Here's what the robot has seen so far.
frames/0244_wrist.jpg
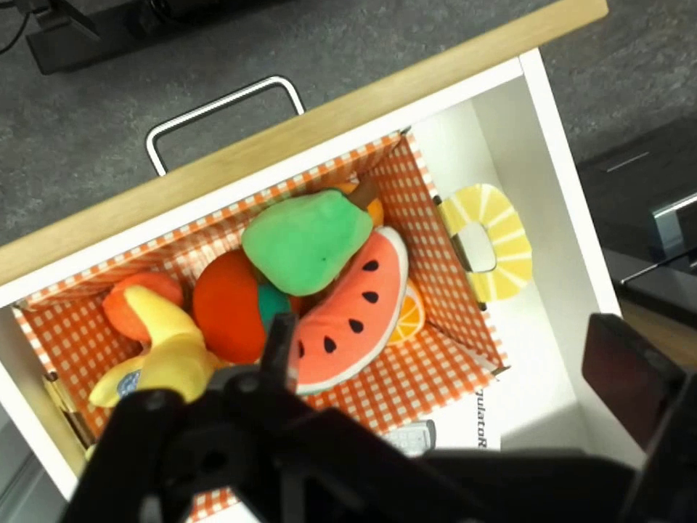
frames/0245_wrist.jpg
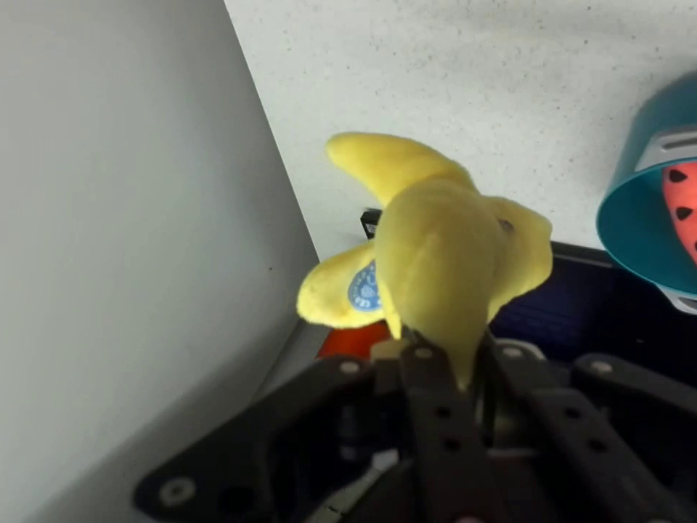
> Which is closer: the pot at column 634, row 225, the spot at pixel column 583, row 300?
pot at column 634, row 225
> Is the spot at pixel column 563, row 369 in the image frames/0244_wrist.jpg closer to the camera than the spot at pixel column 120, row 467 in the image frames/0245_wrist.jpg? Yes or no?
yes
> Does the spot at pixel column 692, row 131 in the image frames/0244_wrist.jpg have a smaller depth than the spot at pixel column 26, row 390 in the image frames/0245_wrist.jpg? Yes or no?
no
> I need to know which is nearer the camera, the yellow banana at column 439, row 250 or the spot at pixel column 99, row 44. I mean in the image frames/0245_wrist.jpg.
yellow banana at column 439, row 250
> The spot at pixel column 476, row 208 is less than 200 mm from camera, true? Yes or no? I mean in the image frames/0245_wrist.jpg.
yes
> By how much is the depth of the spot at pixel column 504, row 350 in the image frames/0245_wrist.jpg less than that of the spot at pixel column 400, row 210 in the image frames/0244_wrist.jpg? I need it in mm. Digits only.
248
